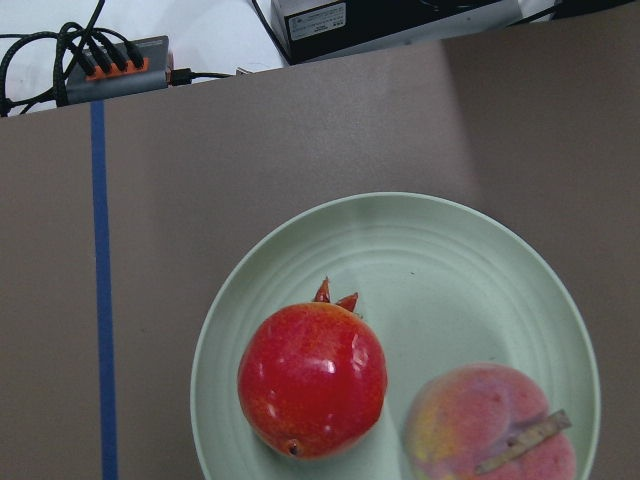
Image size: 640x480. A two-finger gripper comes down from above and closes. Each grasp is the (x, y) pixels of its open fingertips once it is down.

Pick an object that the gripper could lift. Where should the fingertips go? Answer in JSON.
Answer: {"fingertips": [[250, 320], [378, 435]]}

